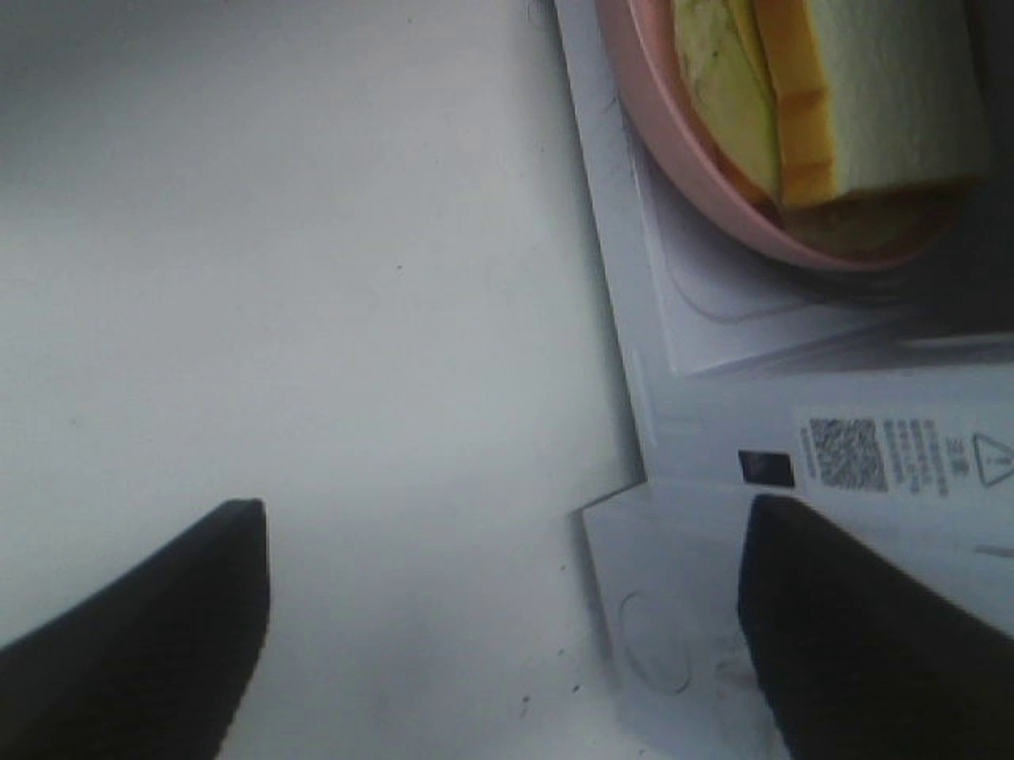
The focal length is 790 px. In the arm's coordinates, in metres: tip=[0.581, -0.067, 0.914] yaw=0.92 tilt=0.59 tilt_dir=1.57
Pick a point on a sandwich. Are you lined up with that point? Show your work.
Sandwich: at (856, 95)
Where the gripper would land: (257, 430)
Error right in the image ≈ 0.185 m
Error up in the image ≈ 0.118 m
Image right, in the arm's axes = (cos(yaw), sin(yaw)) = (cos(0.92), sin(0.92)) = (0.606, 0.796)
Image up, in the arm's axes = (-sin(yaw), cos(yaw)) = (-0.796, 0.606)
Move = error right × image right + error up × image up = 0.185 × (0.606, 0.796) + 0.118 × (-0.796, 0.606) = (0.018, 0.219) m
Target = tip + move = (0.581, -0.067) + (0.018, 0.219) = (0.599, 0.152) m
Length of the move = √(0.018² + 0.219²) = 0.220 m
Lined up (within 0.02 m)? 0.220 ≥ 0.02, so no
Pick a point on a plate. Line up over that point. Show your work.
Plate: at (697, 174)
Where the gripper would land: (257, 430)
Error right in the image ≈ 0.131 m
Error up in the image ≈ 0.089 m
Image right, in the arm's axes = (cos(yaw), sin(yaw)) = (cos(0.92), sin(0.92)) = (0.606, 0.796)
Image up, in the arm's axes = (-sin(yaw), cos(yaw)) = (-0.796, 0.606)
Move = error right × image right + error up × image up = 0.131 × (0.606, 0.796) + 0.089 × (-0.796, 0.606) = (0.009, 0.158) m
Target = tip + move = (0.581, -0.067) + (0.009, 0.158) = (0.590, 0.091) m
Length of the move = √(0.009² + 0.158²) = 0.158 m
Lined up to begin with (within 0.02 m)? 0.158 ≥ 0.02, so no
